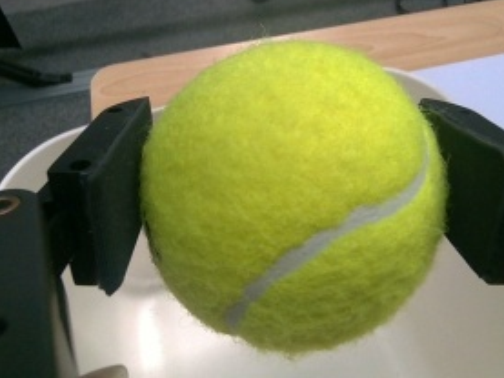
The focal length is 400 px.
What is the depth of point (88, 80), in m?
1.279
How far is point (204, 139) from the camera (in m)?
0.060
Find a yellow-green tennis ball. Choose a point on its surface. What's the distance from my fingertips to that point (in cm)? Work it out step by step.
Where the fingertips would meet: pixel (275, 142), depth ~ 10.8 cm
Yellow-green tennis ball: pixel (293, 182), depth ~ 5.6 cm
Ahead = object depth - fingertip depth = 5.6 - 10.8 = -5.2 cm
Right of the fingertips ~ 0.0 cm
Down from the fingertips ~ 0.8 cm
Total distance = sqrt(ahead**2 + right**2 + down**2) = sqrt((-5.2)**2 + 0.0**2 + 0.8**2) = 5.3 cm
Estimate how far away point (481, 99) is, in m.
0.356
